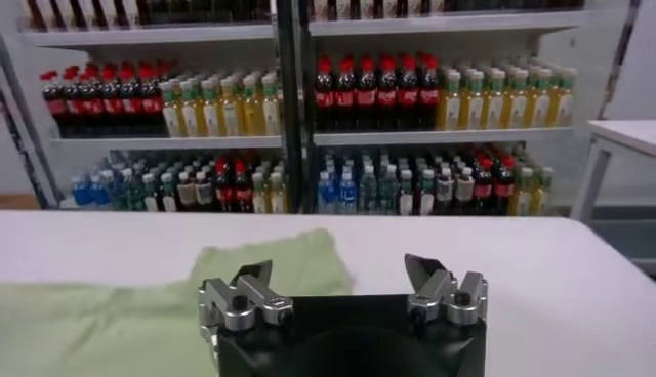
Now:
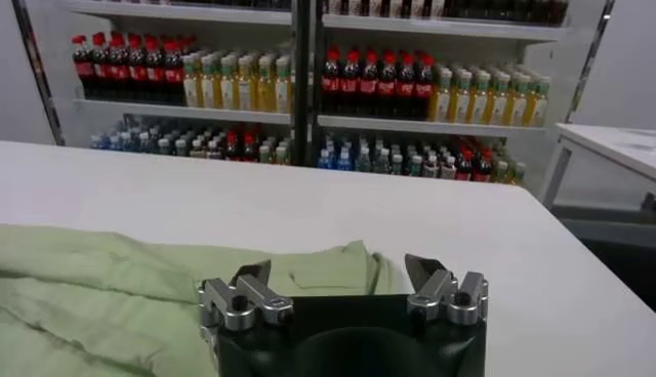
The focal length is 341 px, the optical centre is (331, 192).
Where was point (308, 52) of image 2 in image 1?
[295, 66]
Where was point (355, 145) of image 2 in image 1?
[357, 164]
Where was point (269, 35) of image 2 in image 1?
[254, 51]
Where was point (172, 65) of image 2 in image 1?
[149, 93]
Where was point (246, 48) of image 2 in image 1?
[231, 68]
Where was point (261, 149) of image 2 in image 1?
[254, 176]
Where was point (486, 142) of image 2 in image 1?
[504, 147]
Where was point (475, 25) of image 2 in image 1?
[482, 17]
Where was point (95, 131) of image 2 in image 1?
[76, 171]
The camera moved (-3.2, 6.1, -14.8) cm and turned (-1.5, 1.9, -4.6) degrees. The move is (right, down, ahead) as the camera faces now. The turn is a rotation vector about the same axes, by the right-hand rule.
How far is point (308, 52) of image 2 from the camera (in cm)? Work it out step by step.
Same point in image 1: (295, 66)
Lens distortion: small
With the camera's turn undone = (295, 66) rotated by (1.5, -1.9, 4.6) degrees = (294, 52)
Shift in x = 294 - 308 = -14 px
Pixels from centre = 294 - 331 = -37 px
Depth = (focal length × move right - pixels from centre × move ahead) / shift = (341 × (-3.2) - (-37) × (-14.8)) / (-14) = (-1091.2 - 547.6) / (-14) = -1638.8 / (-14) = 117.1 cm
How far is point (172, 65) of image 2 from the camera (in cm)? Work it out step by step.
Same point in image 1: (149, 93)
Lens distortion: small
With the camera's turn undone = (149, 93) rotated by (1.5, -1.9, 4.6) degrees = (142, 66)
Shift in x = 142 - 172 = -30 px
Pixels from centre = 142 - 331 = -189 px
Depth = (focal length × move right - pixels from centre × move ahead) / shift = (341 × (-3.2) - (-189) × (-14.8)) / (-30) = (-1091.2 - 2797.2) / (-30) = -3888.4 / (-30) = 129.6 cm
